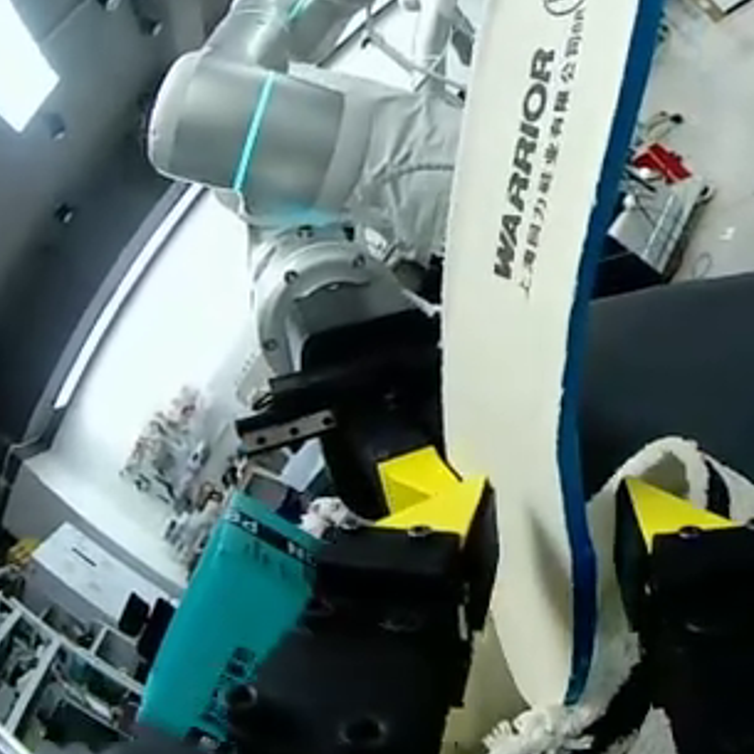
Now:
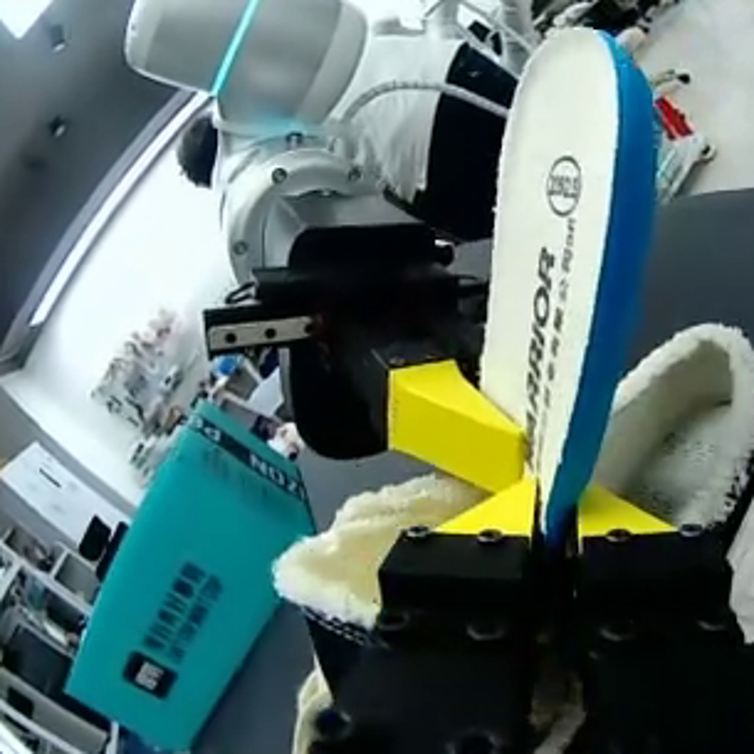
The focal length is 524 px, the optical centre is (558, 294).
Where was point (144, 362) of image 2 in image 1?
[171, 440]
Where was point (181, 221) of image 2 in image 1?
[197, 298]
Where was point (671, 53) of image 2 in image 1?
[661, 93]
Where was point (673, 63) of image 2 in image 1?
[664, 104]
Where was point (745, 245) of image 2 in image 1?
[713, 340]
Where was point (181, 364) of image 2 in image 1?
[208, 439]
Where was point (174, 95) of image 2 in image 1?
[178, 176]
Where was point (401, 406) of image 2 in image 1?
moved
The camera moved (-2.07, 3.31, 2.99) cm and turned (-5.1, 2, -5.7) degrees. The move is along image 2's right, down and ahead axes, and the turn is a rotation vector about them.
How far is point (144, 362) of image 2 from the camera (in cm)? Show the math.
In image 1: (171, 440)
Lens distortion: too large to triangulate
Estimated depth ≈ 335.0 cm
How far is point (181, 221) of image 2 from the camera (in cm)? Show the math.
In image 1: (197, 298)
Lens distortion: too large to triangulate
Estimated depth ≈ 348.5 cm
